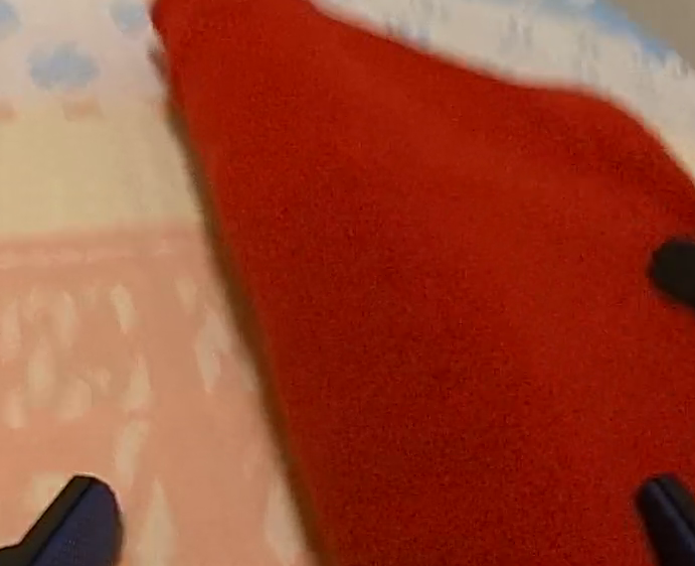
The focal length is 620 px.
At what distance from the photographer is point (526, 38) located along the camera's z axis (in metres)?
0.392

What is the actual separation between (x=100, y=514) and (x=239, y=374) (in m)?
0.054

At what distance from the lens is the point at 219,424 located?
135 mm

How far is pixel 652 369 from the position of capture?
0.138 metres

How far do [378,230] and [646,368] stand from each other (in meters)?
0.075

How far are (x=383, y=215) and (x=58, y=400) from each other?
8.3cm

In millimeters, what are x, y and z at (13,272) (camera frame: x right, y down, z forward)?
(-89, -3, 147)

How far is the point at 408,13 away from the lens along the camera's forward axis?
349 millimetres

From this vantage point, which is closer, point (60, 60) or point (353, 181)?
point (353, 181)

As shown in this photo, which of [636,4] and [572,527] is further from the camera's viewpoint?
[636,4]

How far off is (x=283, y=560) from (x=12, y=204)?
126mm

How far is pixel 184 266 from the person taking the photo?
16.6 cm

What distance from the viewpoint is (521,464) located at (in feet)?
0.319

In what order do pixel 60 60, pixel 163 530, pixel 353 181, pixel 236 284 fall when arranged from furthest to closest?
pixel 60 60 → pixel 236 284 → pixel 353 181 → pixel 163 530

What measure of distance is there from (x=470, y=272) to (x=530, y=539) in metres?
0.053

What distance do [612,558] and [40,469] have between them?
0.112 m

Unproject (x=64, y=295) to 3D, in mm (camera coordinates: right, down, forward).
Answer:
(-73, 3, 147)

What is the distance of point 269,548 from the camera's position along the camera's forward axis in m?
0.117

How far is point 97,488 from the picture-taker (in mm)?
101

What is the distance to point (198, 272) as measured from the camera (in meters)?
0.166

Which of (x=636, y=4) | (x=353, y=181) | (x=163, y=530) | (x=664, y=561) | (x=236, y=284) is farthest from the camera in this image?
(x=636, y=4)

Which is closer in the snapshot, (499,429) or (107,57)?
(499,429)

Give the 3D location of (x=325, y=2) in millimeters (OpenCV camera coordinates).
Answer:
(-13, -155, 317)
